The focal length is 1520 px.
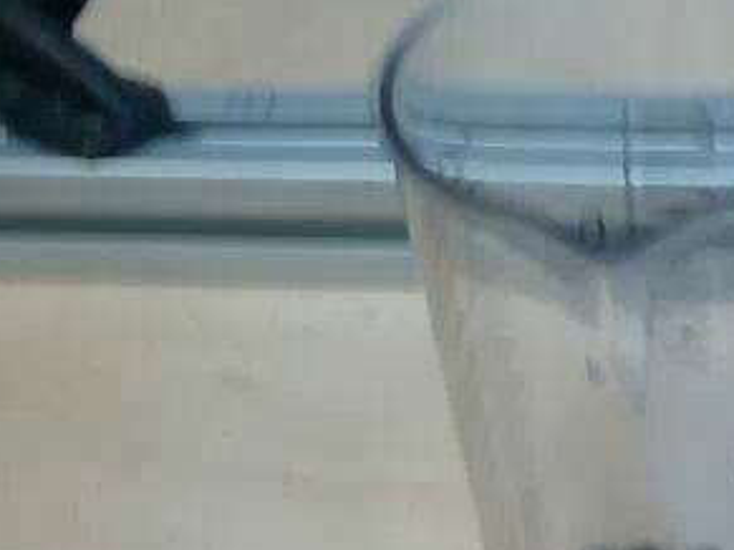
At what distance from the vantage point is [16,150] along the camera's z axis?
0.323 metres

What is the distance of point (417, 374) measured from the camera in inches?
11.72

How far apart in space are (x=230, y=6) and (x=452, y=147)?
24.1 cm

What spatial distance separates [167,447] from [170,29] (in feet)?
0.502

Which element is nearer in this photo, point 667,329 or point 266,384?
point 667,329

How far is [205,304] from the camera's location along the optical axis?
12.72 inches

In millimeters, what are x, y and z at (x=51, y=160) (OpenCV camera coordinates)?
(-63, -23, 319)

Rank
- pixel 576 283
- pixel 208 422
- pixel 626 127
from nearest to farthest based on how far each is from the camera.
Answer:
pixel 576 283
pixel 626 127
pixel 208 422

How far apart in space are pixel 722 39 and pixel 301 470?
13.2 centimetres

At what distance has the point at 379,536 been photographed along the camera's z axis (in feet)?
0.879

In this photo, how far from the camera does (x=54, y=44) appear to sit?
316 millimetres

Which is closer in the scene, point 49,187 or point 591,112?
point 591,112

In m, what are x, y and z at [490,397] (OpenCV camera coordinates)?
(0.014, 0.014, 0.174)

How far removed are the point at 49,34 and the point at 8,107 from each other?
1.8 cm

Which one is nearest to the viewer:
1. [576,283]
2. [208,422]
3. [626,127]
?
[576,283]

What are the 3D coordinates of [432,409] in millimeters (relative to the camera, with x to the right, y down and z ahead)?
(12, 26, 290)

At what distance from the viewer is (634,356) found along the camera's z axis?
0.159m

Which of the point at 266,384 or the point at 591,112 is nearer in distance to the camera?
the point at 591,112

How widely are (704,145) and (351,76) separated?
0.200 metres

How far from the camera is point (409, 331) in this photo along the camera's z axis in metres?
0.308

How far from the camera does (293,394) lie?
29.8 cm

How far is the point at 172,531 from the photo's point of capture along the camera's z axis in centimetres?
27.6

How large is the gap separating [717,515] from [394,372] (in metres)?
0.125
